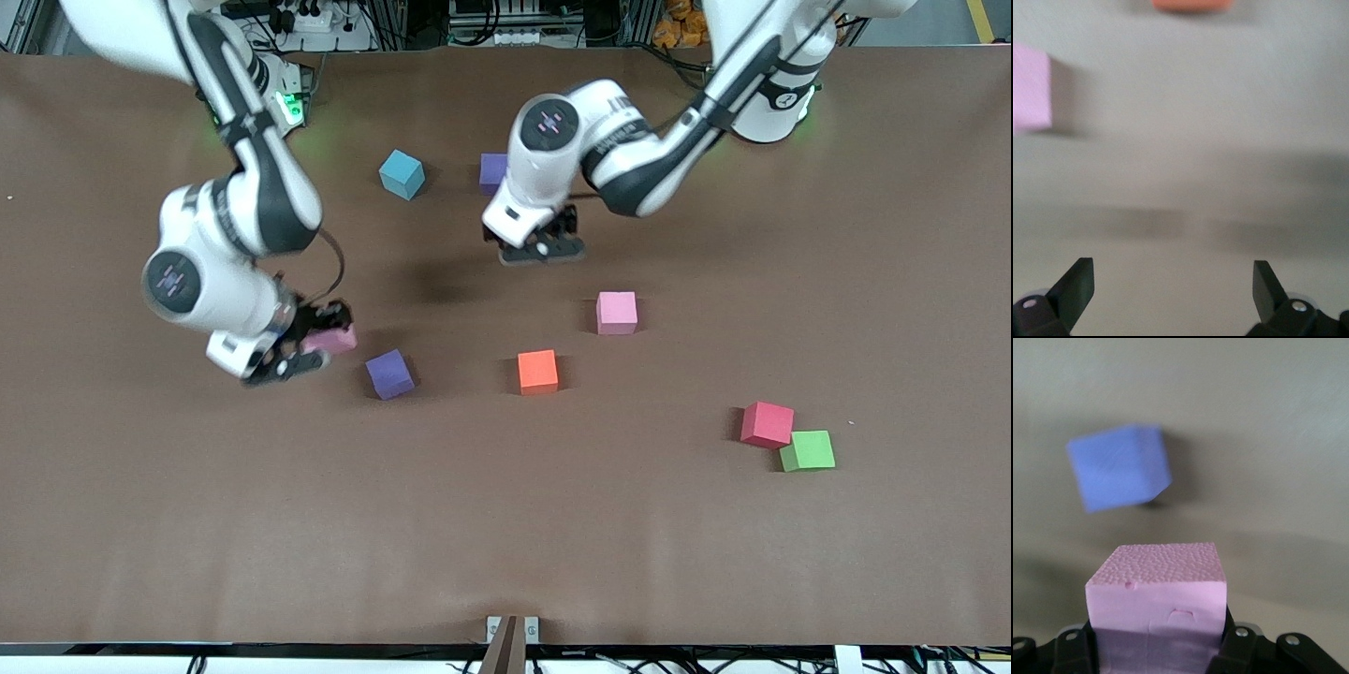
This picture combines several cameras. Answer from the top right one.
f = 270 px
Operator: Between the spot at column 1026, row 269 and the spot at column 1234, row 43, which is at greater depth?
Robot: the spot at column 1026, row 269
Operator: Between the spot at column 1130, row 228 and the spot at column 1127, row 66, which is at greater depth?
Robot: the spot at column 1130, row 228
Operator: Find the depth of the spot at column 1335, row 110.
Robot: about 24.5 centimeters
Operator: Tell me the distance between the camera and the spot at column 1131, row 95.
Robot: about 24.1 centimeters
Operator: If I'm looking through this camera, how far away is the spot at column 1329, row 73?
Robot: about 23.7 centimeters
Operator: The spot at column 1131, row 95 to the spot at column 1234, row 43, how far?
Robot: about 10.0 centimeters
